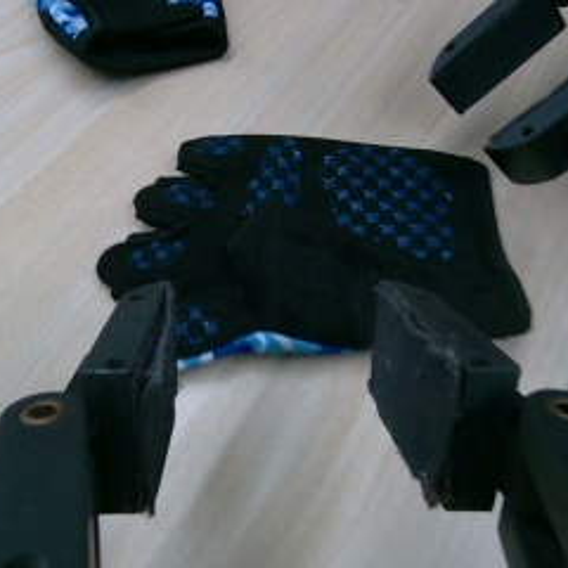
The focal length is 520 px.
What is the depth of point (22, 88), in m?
0.218
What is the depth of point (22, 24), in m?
0.241
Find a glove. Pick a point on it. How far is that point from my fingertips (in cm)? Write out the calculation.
Where the fingertips would meet: pixel (280, 318), depth ≈ 11.4 cm
Glove: pixel (131, 36), depth ≈ 21.4 cm
Ahead = object depth - fingertip depth = 21.4 - 11.4 = 10.0 cm
Right of the fingertips ≈ -5.4 cm
Down from the fingertips ≈ -11.1 cm
Straight-line distance = √(ahead² + right² + down²) = √(10.0² + (-5.4)² + (-11.1)²) = 15.9 cm
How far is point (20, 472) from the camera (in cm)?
5.7
